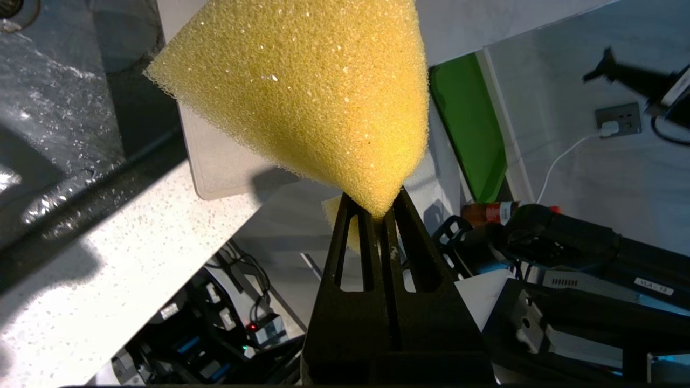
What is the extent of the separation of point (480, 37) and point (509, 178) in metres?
0.653

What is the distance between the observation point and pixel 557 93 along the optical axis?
94.0cm

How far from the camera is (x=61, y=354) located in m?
0.291

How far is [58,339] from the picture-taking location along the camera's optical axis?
0.951ft

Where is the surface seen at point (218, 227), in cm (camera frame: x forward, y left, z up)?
(40.1, 14.5, -3.1)

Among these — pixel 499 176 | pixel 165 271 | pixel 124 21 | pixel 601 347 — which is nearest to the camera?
pixel 601 347

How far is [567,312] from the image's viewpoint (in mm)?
295

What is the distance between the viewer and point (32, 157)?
0.453 metres

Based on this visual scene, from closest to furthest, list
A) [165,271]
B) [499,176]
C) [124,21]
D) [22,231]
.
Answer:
[165,271] → [22,231] → [124,21] → [499,176]

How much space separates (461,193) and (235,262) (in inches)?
28.50

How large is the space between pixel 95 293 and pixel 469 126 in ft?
2.811

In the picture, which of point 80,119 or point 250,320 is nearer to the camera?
point 80,119

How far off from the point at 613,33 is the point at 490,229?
60.6cm

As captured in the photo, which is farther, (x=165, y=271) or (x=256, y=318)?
(x=256, y=318)

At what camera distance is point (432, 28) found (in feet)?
1.996

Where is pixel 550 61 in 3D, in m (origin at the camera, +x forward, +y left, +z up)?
(0.907, -0.537, 0.366)

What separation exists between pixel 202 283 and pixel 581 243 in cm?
97.4

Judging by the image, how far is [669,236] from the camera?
101.1cm

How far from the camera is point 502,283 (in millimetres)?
326

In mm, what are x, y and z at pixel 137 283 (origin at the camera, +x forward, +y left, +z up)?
(336, 200, -80)

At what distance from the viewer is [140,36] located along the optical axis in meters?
0.558

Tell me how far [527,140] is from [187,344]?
1158 mm

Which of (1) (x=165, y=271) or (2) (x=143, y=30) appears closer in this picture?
(1) (x=165, y=271)
